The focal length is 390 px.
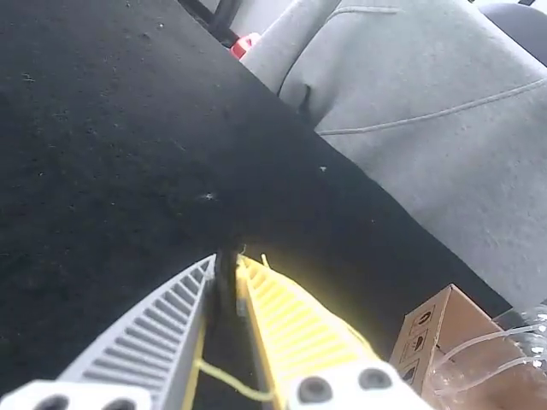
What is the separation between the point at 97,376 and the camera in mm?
83

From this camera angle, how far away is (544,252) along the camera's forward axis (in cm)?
44.0

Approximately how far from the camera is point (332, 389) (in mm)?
76

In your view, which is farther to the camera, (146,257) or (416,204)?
(416,204)

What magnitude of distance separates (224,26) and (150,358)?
288.6 cm

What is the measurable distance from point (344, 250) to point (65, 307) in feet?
0.754

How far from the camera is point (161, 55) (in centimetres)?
40.3

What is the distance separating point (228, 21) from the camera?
8.770 ft

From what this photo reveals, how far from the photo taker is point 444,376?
295 mm

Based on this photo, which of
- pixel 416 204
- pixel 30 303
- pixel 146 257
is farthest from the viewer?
pixel 416 204

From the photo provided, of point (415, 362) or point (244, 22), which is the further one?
point (244, 22)

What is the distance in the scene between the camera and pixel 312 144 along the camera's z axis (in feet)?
1.481

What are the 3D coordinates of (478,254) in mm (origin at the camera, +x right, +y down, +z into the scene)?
(259, 63, 471)

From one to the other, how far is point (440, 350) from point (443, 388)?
35 millimetres

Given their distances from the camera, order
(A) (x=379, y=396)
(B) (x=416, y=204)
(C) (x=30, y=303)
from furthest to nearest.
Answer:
(B) (x=416, y=204) > (C) (x=30, y=303) > (A) (x=379, y=396)

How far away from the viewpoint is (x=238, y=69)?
477mm

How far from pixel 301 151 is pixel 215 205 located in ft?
0.525

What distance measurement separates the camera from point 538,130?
43.9cm

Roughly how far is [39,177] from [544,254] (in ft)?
1.650

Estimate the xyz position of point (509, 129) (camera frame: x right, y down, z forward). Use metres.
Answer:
(0.284, -0.084, 0.449)

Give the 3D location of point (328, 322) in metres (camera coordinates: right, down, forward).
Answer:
(0.017, 0.031, 0.101)

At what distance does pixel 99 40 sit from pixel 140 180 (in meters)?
0.173

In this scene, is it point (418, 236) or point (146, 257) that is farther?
point (418, 236)
